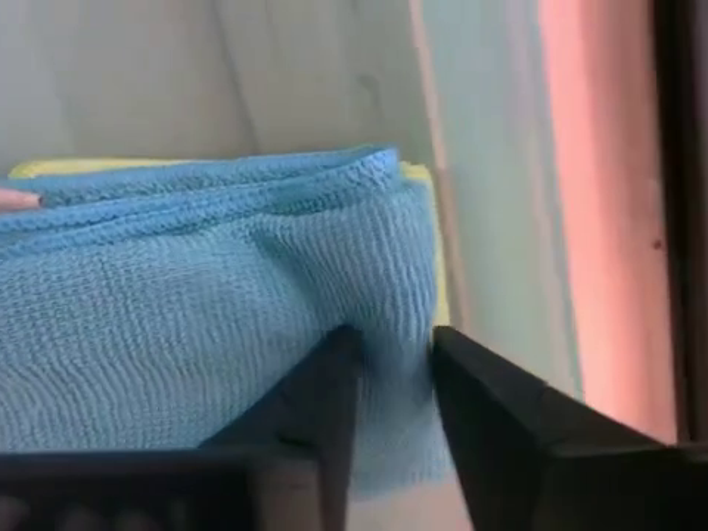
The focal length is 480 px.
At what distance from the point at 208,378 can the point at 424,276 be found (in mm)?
61

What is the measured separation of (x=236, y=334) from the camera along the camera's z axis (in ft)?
0.389

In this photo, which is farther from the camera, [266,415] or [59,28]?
[59,28]

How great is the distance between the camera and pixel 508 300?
170 mm

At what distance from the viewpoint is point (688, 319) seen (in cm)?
17.1

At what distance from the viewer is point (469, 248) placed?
6.51 inches

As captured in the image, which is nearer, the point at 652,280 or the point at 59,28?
the point at 59,28

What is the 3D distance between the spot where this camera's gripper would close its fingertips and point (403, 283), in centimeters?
1.4

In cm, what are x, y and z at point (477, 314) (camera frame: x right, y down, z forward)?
(4.4, 1.8, 17.1)

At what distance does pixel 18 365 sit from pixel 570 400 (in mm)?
124

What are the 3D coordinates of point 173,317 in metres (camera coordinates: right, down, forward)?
(-0.044, 0.013, 0.118)

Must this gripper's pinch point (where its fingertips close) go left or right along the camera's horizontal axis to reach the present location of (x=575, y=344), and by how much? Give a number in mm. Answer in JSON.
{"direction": "right", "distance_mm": 71}

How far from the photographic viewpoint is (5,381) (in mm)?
119

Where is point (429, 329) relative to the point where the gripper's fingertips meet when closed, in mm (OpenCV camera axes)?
(6, -3, 1)

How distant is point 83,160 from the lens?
0.152 m

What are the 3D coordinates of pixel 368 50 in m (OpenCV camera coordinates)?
(0.004, -0.067, 0.149)

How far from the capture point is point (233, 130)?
0.153 m

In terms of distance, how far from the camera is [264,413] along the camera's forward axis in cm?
6.5

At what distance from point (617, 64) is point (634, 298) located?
0.082 meters

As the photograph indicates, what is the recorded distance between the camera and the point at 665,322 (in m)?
0.175

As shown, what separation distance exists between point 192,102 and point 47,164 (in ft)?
0.152

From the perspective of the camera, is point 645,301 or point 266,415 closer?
point 266,415

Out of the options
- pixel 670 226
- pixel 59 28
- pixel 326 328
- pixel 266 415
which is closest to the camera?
pixel 266 415

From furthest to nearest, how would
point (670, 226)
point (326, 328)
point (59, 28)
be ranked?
point (670, 226) > point (59, 28) > point (326, 328)

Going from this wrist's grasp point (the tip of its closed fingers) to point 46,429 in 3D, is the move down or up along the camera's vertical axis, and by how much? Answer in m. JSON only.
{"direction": "down", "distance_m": 0.025}

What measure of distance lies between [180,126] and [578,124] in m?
0.131

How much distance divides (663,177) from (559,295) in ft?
0.172
